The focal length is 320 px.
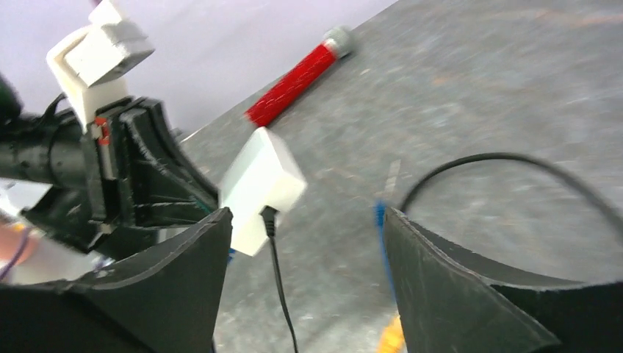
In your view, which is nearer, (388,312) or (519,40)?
(388,312)

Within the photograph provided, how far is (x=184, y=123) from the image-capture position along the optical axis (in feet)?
2.34

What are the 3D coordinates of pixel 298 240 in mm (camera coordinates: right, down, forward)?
(-13, 72, 365)

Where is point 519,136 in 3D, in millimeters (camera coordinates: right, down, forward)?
(207, -41, 311)

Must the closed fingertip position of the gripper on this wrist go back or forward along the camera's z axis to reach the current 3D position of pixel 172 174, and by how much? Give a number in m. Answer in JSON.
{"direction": "forward", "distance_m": 0.105}

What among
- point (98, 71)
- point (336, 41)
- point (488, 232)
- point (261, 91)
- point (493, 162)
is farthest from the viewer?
point (261, 91)

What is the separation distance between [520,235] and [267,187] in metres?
0.21

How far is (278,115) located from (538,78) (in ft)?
1.19

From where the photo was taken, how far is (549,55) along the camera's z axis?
0.35 metres

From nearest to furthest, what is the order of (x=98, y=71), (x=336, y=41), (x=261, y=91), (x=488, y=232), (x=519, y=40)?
(x=98, y=71) < (x=488, y=232) < (x=519, y=40) < (x=336, y=41) < (x=261, y=91)

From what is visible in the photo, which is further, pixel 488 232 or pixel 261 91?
pixel 261 91

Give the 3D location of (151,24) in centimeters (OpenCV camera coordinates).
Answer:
(-28.6, -27.7, 56.9)

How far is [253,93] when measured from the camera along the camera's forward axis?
702mm

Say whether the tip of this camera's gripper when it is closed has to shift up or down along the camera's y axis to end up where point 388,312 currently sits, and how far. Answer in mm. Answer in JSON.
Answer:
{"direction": "down", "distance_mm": 99}

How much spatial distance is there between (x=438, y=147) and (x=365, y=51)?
0.26 metres

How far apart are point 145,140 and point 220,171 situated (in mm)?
289

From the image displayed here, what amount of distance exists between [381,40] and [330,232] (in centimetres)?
35.6

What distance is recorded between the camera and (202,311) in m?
0.11

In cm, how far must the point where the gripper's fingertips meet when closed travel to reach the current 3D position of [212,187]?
16.2

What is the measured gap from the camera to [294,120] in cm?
51.0

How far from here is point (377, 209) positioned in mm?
339

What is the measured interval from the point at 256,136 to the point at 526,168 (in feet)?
0.81

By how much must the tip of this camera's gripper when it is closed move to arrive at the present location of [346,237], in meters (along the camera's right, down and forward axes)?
(0.040, 0.046, 0.188)

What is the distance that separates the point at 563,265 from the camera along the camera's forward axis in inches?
9.20

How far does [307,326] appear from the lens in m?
0.30

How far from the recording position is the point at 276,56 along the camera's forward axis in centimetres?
66.3

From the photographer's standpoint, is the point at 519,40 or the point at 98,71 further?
the point at 519,40
